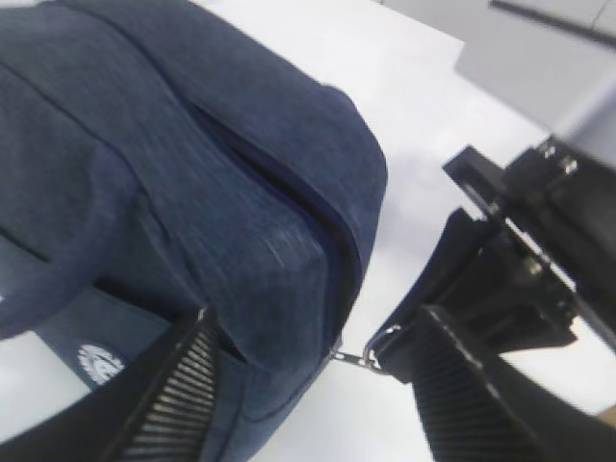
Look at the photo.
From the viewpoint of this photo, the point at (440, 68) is 0.602 m away.
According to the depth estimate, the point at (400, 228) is 0.409 m from the camera.
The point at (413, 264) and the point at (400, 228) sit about 0.038 m from each other.
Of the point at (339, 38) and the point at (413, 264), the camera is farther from the point at (339, 38).
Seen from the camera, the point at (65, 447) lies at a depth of 0.062 m.
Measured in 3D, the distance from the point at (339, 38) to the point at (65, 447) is 0.617 m.
